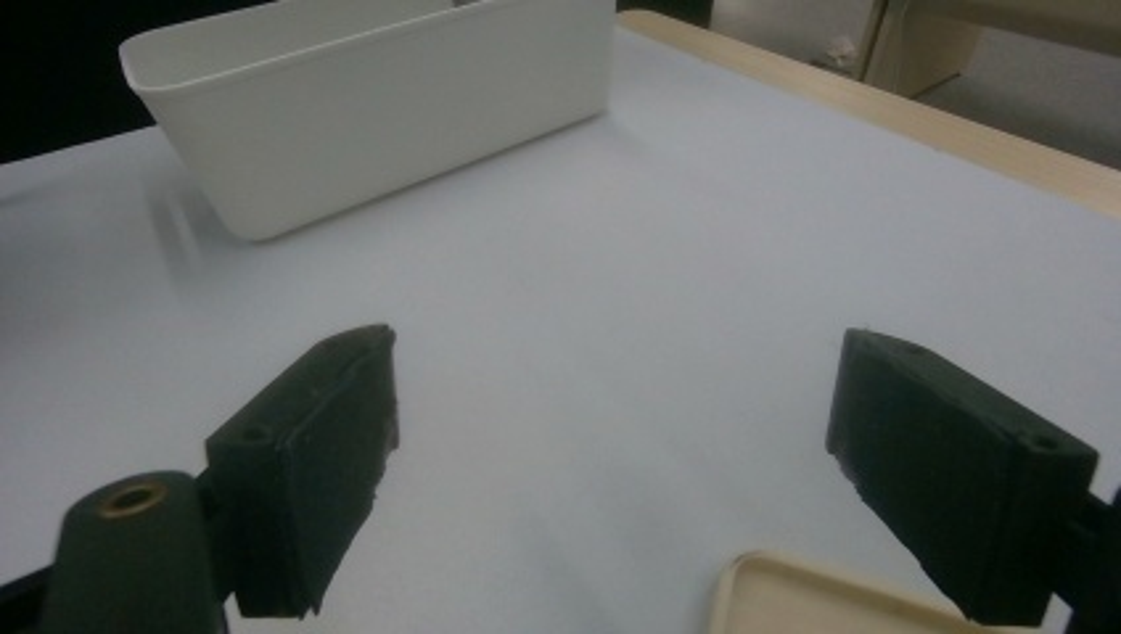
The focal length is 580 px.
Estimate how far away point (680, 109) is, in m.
0.41
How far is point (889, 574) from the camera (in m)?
0.18
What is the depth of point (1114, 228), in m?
0.29
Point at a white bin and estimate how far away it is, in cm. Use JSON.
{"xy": [321, 99], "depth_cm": 29.2}
